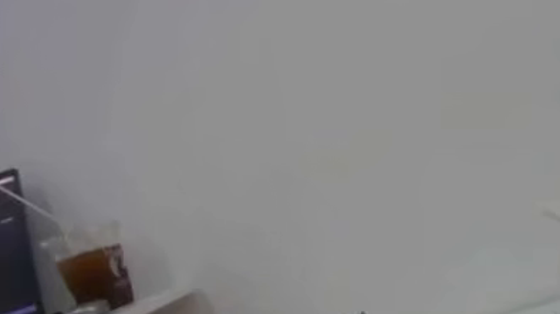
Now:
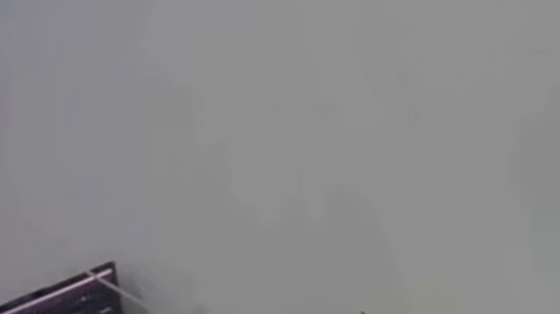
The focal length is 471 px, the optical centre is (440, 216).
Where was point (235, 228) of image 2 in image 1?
[152, 142]
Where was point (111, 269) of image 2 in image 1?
[13, 177]
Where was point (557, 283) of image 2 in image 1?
[479, 219]
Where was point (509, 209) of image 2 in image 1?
[437, 143]
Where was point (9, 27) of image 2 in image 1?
out of view
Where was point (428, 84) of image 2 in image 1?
[362, 5]
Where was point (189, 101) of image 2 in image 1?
out of view
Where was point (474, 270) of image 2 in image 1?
[398, 201]
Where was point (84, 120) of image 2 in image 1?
out of view
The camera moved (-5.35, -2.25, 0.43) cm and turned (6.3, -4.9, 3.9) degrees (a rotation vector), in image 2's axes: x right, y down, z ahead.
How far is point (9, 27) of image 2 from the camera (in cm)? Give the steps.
Match in image 1: out of view, so can't triangulate
Depth ≈ 76.5 cm
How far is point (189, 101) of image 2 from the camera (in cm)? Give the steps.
Match in image 1: out of view, so can't triangulate
Depth ≈ 74.8 cm
